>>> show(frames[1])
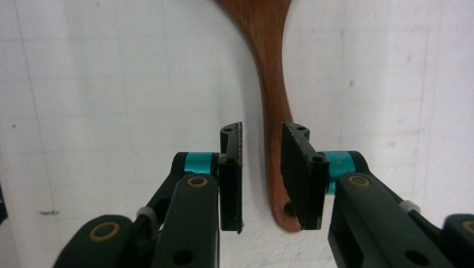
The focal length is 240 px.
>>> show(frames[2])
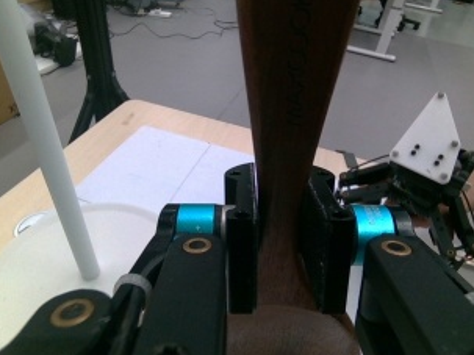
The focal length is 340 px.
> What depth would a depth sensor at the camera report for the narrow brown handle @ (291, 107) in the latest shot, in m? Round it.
0.07
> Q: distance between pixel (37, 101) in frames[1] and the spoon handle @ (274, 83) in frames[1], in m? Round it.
0.13
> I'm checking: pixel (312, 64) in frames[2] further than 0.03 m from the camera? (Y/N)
Y.
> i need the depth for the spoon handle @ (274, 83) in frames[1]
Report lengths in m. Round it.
0.13
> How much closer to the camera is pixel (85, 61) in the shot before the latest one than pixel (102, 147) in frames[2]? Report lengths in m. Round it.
0.44
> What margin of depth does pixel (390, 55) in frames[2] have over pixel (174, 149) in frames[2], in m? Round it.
2.19
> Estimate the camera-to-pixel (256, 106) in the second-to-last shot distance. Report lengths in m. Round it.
0.13
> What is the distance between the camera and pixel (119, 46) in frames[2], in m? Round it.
2.41
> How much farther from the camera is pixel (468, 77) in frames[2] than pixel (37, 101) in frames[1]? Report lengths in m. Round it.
2.48
